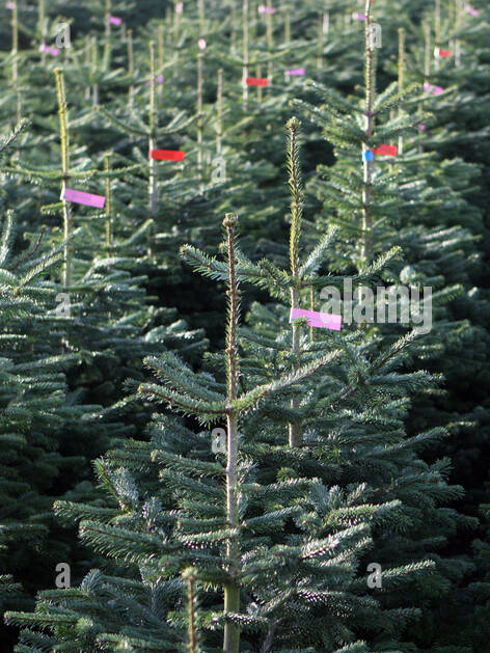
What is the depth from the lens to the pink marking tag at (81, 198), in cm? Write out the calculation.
Opposite edges: (61, 193), (105, 203)
Actual span parallel to the image plane ~ 32.4 cm
Span in pixels = sqrt((105 - 61)**2 + (203 - 193)**2) = 45 px
Focal length ~ 1170 px
Distance from the camera = focal length * actual span / span in pixels = 1170 * 32.4 / 45 = 842.4 cm
